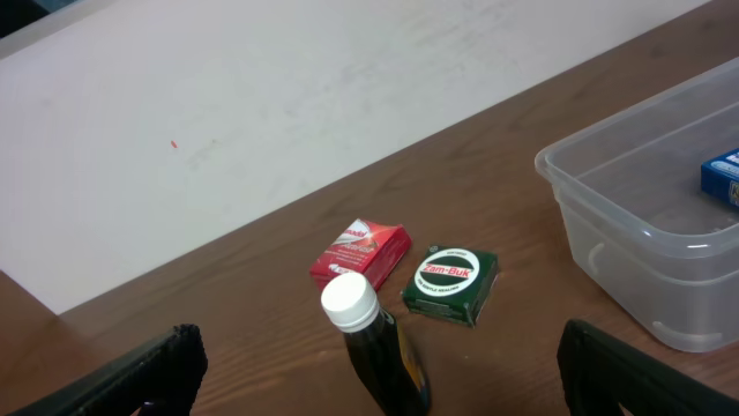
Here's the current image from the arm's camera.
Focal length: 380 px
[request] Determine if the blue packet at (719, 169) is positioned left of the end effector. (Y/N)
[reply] N
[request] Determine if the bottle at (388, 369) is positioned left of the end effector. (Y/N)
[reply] N
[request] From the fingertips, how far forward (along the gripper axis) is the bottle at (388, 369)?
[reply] Around 8.8 centimeters forward.
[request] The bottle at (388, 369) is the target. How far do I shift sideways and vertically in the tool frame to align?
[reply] Go 1.1 centimeters right and 11.2 centimeters down.
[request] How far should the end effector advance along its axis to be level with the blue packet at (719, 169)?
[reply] Around 19.6 centimeters forward.
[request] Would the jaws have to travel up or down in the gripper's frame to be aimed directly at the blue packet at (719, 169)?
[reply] Move down.
